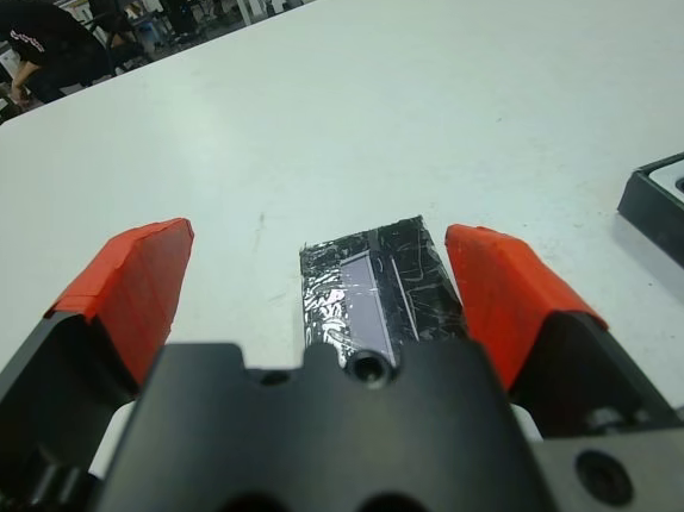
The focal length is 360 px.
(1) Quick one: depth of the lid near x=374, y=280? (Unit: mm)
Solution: 134 millimetres
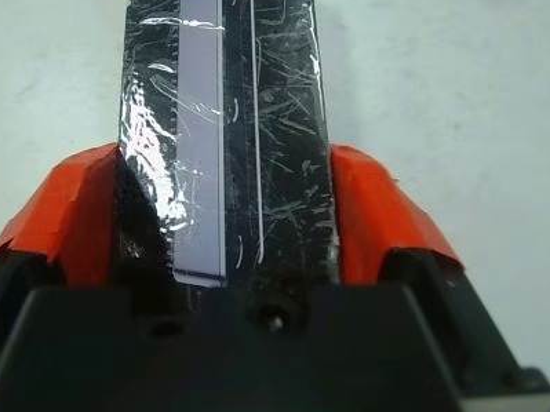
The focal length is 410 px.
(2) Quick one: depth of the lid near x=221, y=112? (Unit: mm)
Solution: 112 millimetres
